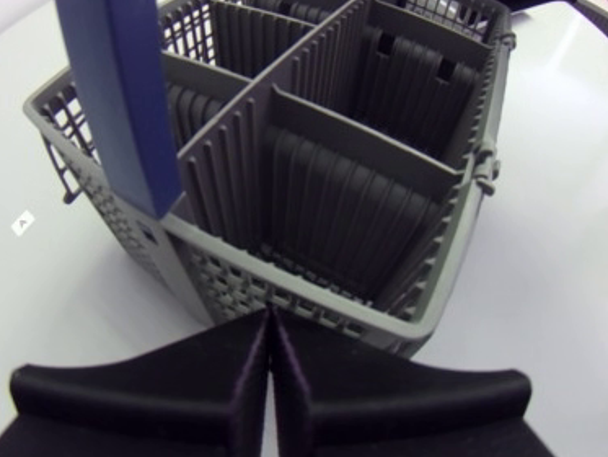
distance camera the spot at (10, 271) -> 18.7 cm
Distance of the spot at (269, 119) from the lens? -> 14.1 cm
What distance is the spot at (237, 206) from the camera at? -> 15.0 cm
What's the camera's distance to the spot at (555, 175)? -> 27.0 cm
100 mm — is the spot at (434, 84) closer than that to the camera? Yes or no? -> no
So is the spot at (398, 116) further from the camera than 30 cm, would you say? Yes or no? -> no
